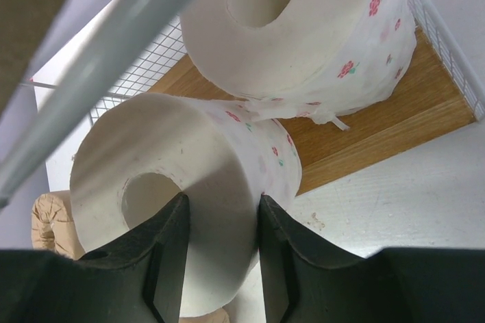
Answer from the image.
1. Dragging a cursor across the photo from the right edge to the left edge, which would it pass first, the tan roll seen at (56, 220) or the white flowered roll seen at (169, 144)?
The white flowered roll
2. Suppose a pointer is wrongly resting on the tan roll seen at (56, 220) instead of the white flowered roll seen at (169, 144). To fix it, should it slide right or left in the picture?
Right
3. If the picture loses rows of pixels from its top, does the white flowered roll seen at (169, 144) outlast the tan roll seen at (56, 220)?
No
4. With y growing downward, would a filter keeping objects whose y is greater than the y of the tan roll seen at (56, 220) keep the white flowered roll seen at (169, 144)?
No
